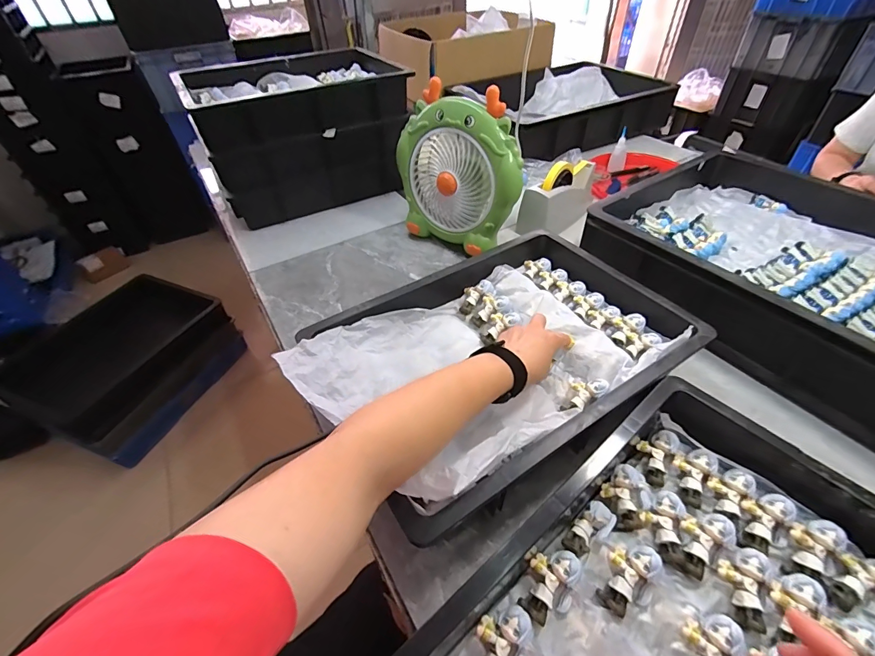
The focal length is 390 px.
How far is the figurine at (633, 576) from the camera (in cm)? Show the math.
Edges: (620, 544), (620, 617)
True size: about 6.4 cm
Size in pixels = 617 - 544 = 73 px
Depth = focal length * true size / size in pixels = 390 * 6.4 / 73 = 34.2 cm
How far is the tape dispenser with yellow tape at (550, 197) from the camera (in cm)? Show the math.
Edges: (521, 198), (592, 198)
True size: about 15.4 cm
Size in pixels = 592 - 521 = 71 px
Depth = focal length * true size / size in pixels = 390 * 15.4 / 71 = 84.6 cm
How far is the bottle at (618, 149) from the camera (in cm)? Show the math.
Edges: (627, 126), (612, 172)
True size: about 12.4 cm
Size in pixels = sqrt((627 - 612)^2 + (172 - 126)^2) = 48 px
Depth = focal length * true size / size in pixels = 390 * 12.4 / 48 = 100.8 cm
